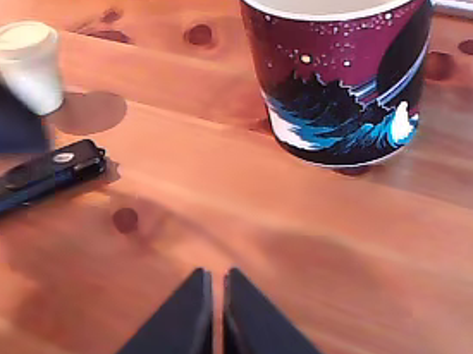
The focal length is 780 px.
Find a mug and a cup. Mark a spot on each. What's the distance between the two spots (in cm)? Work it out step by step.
Mug: pixel (339, 45), depth ≈ 30.9 cm
Cup: pixel (24, 66), depth ≈ 40.3 cm
Gap in the image plane ≈ 14.6 cm
Depth gap = 40.3 - 30.9 = 9.4 cm
Distance = √(gap in the image plane² + depth gap²) = √(14.6² + 9.4²) = 17.4 cm
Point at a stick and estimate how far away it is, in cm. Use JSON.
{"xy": [33, 183], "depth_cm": 36.4}
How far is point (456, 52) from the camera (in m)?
0.411
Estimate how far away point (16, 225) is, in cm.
35.8
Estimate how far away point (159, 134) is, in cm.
39.6
